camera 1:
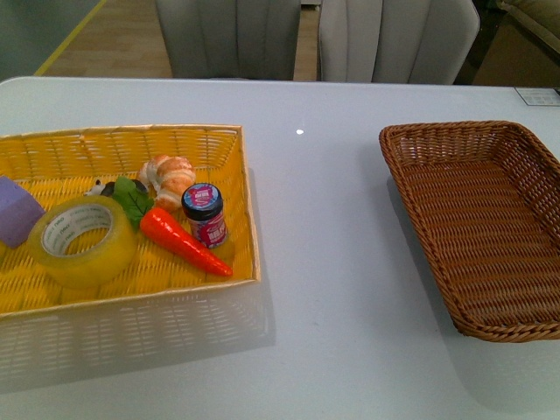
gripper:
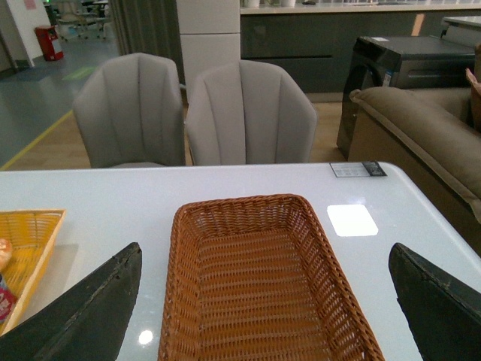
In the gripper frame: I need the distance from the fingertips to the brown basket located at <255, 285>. 40 cm
